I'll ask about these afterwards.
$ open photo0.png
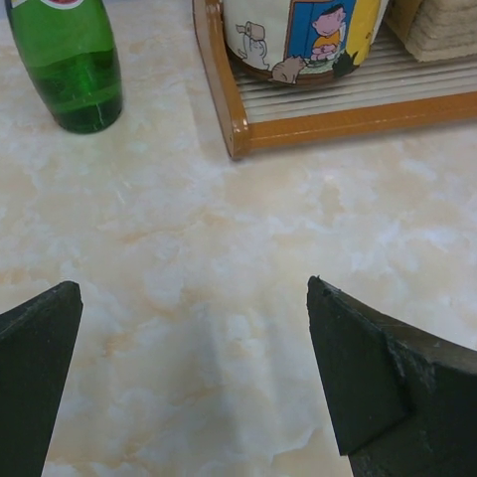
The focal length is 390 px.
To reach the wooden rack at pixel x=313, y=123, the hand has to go right.
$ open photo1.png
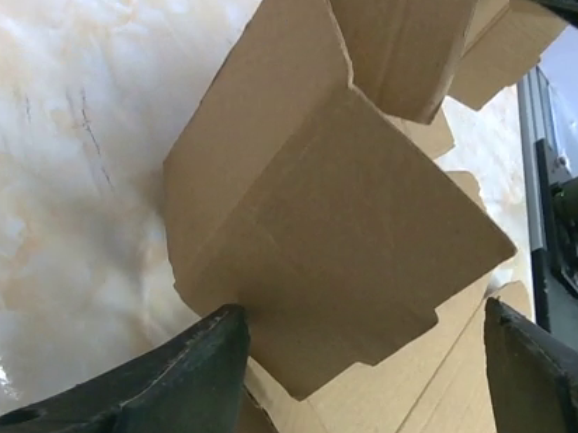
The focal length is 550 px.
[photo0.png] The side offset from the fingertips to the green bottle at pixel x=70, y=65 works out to 8.4 cm to the left.
